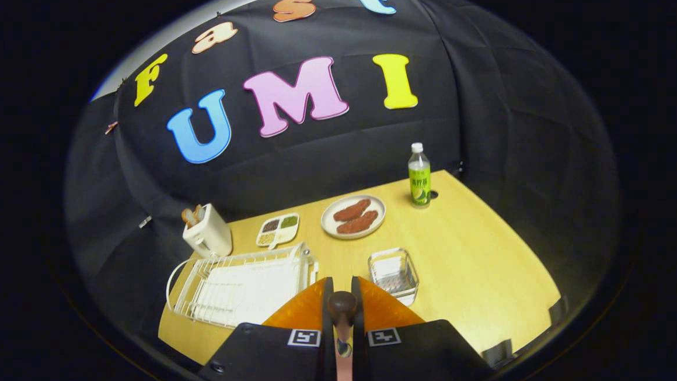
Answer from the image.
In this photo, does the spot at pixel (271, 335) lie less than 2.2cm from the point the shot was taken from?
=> No.
